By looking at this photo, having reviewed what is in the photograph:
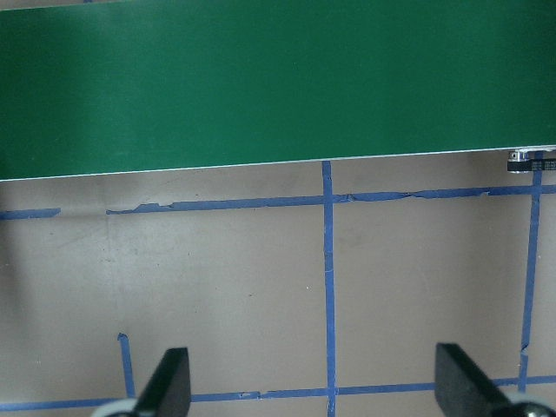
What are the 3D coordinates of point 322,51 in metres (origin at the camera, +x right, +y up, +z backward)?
(0.038, 0.140, -0.360)

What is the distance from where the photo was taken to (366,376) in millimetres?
492

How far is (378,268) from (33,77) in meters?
0.398

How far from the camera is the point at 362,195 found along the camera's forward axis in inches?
17.89

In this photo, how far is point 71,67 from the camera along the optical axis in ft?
1.175

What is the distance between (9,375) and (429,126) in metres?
0.551

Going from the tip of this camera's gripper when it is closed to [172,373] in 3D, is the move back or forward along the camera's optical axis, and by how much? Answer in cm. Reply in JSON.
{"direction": "back", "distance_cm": 3.5}

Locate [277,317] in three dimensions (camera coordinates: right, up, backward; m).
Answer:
(-0.003, -0.129, -0.477)

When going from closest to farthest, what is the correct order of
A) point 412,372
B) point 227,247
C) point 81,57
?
point 81,57 → point 227,247 → point 412,372

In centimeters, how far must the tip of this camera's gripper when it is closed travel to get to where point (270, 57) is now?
27.8

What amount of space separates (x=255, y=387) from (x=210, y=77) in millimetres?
362

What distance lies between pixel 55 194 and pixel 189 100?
20.4 centimetres

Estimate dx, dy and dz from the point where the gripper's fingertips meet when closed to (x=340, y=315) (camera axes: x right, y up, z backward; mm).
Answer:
(60, -69, -318)

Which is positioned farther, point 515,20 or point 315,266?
point 315,266

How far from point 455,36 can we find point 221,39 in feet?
0.684

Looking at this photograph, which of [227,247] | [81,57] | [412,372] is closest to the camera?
[81,57]

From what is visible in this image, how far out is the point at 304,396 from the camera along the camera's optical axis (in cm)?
49.6

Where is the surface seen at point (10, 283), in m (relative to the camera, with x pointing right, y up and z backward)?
(-0.310, -0.087, -0.464)

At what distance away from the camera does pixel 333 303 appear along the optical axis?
1.560ft

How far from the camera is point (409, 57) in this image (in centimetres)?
36.2

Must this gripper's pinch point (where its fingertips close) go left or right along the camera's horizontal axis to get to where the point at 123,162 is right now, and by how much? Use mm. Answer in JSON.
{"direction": "left", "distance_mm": 155}

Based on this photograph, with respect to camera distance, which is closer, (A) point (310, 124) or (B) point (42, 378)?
(A) point (310, 124)

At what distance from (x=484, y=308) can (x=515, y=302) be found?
0.124 feet

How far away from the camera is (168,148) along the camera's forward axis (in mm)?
369

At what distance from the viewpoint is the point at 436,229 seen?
46.2cm

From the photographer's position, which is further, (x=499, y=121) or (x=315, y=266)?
(x=315, y=266)

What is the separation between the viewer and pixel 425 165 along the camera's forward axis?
0.450m
